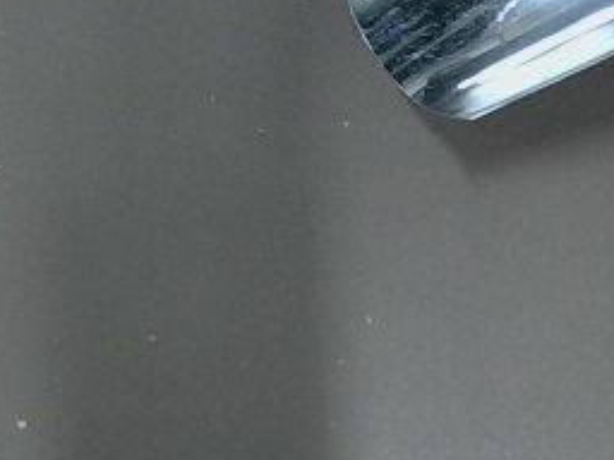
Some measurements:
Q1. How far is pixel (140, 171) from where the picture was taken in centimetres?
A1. 37.3 cm from the camera.

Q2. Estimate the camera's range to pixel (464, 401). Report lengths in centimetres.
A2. Close to 35.7 cm.

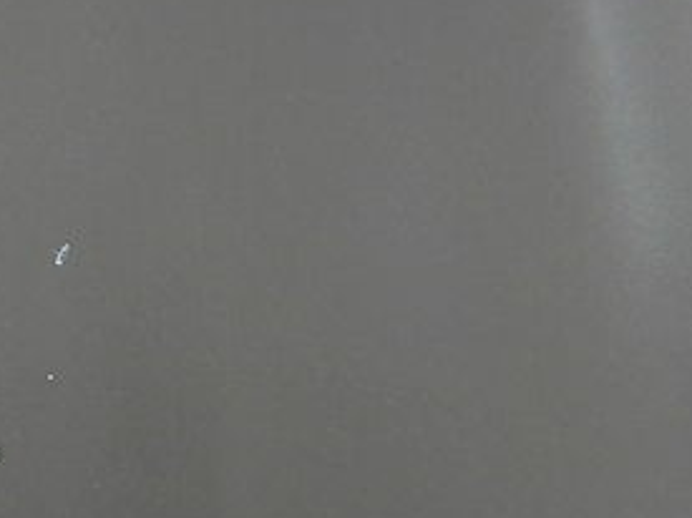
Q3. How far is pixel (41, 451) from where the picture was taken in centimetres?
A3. 31.1 cm from the camera.

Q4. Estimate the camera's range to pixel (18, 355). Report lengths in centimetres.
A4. Close to 32.2 cm.

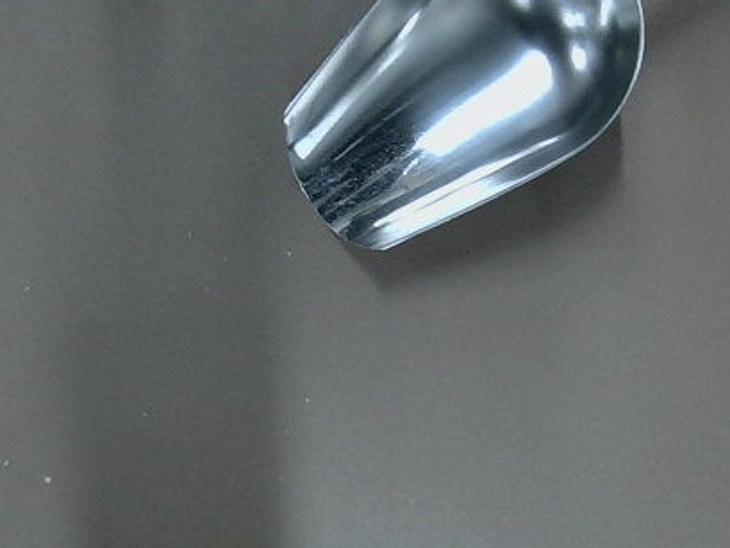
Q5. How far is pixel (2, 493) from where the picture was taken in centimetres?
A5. 36.2 cm from the camera.

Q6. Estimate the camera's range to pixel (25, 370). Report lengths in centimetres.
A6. Close to 36.4 cm.

